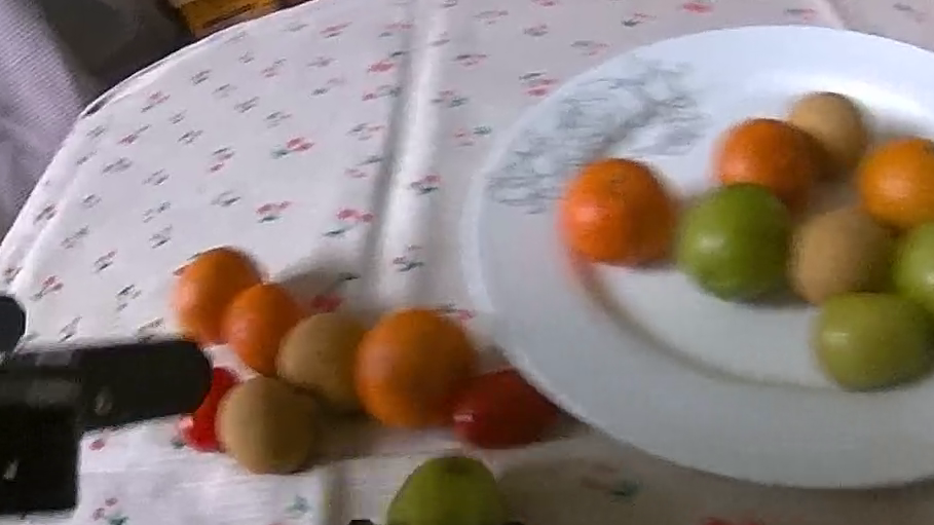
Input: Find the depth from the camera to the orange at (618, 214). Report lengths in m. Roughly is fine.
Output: 0.20 m.
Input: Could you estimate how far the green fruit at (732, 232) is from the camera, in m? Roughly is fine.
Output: 0.18 m.
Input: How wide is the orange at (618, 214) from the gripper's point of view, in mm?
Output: 33 mm.
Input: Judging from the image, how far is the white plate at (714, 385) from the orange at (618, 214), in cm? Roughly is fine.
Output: 5 cm.
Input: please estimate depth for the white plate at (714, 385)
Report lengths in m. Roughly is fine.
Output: 0.18 m.
